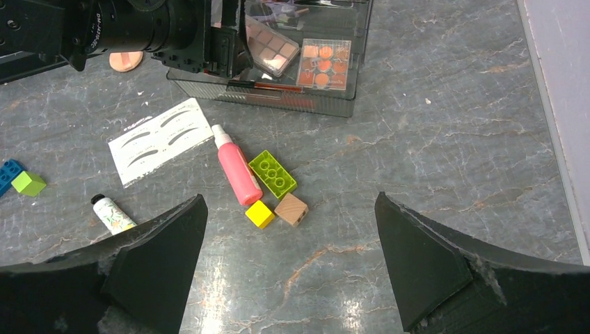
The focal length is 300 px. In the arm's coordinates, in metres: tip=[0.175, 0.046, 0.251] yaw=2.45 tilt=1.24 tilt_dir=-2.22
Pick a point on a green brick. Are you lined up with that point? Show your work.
Green brick: pixel (277, 180)
Going straight down, the gripper lands at: (315, 248)
Offset right in the image ≈ -0.047 m
Offset up in the image ≈ 0.084 m
Image right, in the arm's axes = (cos(yaw), sin(yaw)) = (cos(2.45), sin(2.45)) = (-0.770, 0.638)
Image up, in the arm's axes = (-sin(yaw), cos(yaw)) = (-0.638, -0.770)
Move = offset right × image right + offset up × image up = -0.047 × (-0.770, 0.638) + 0.084 × (-0.638, -0.770) = (-0.017, -0.095) m
Target = tip + move = (0.175, 0.046) + (-0.017, -0.095) = (0.158, -0.049) m
Length of the move = √((-0.017)² + (-0.095)²) = 0.097 m
Lined up (within 0.02 m)? 0.097 ≥ 0.02, so no
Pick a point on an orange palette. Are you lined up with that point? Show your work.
Orange palette: pixel (324, 60)
Going straight down, the gripper lands at: (315, 248)
Offset right in the image ≈ 0.021 m
Offset up in the image ≈ 0.235 m
Image right, in the arm's axes = (cos(yaw), sin(yaw)) = (cos(2.45), sin(2.45)) = (-0.770, 0.638)
Image up, in the arm's axes = (-sin(yaw), cos(yaw)) = (-0.638, -0.770)
Move = offset right × image right + offset up × image up = 0.021 × (-0.770, 0.638) + 0.235 × (-0.638, -0.770) = (-0.166, -0.168) m
Target = tip + move = (0.175, 0.046) + (-0.166, -0.168) = (0.009, -0.122) m
Length of the move = √((-0.166)² + (-0.168)²) = 0.236 m
Lined up (within 0.02 m)? 0.236 ≥ 0.02, so no
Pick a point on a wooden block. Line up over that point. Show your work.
Wooden block: pixel (291, 209)
Going straight down, the gripper lands at: (315, 248)
Offset right in the image ≈ -0.027 m
Offset up in the image ≈ 0.044 m
Image right, in the arm's axes = (cos(yaw), sin(yaw)) = (cos(2.45), sin(2.45)) = (-0.770, 0.638)
Image up, in the arm's axes = (-sin(yaw), cos(yaw)) = (-0.638, -0.770)
Move = offset right × image right + offset up × image up = -0.027 × (-0.770, 0.638) + 0.044 × (-0.638, -0.770) = (-0.007, -0.051) m
Target = tip + move = (0.175, 0.046) + (-0.007, -0.051) = (0.168, -0.005) m
Length of the move = √((-0.007)² + (-0.051)²) = 0.051 m
Already lined up (within 0.02 m)? 0.051 ≥ 0.02, so no
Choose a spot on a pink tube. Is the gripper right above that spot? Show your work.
Pink tube: pixel (238, 173)
Going straight down, the gripper lands at: (315, 248)
Offset right in the image ≈ -0.096 m
Offset up in the image ≈ 0.092 m
Image right, in the arm's axes = (cos(yaw), sin(yaw)) = (cos(2.45), sin(2.45)) = (-0.770, 0.638)
Image up, in the arm's axes = (-sin(yaw), cos(yaw)) = (-0.638, -0.770)
Move = offset right × image right + offset up × image up = -0.096 × (-0.770, 0.638) + 0.092 × (-0.638, -0.770) = (0.015, -0.132) m
Target = tip + move = (0.175, 0.046) + (0.015, -0.132) = (0.190, -0.086) m
Length of the move = √(0.015² + (-0.132)²) = 0.133 m
Lined up (within 0.02 m)? 0.133 ≥ 0.02, so no
